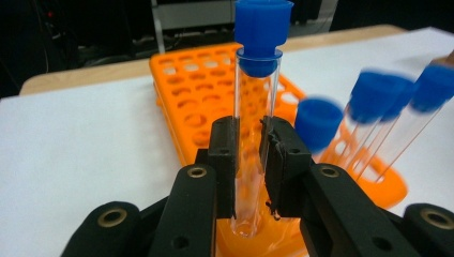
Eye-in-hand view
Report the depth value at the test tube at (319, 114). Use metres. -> It's roughly 0.074m from the lens.
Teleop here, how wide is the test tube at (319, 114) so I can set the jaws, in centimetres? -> It's about 1.3cm across.
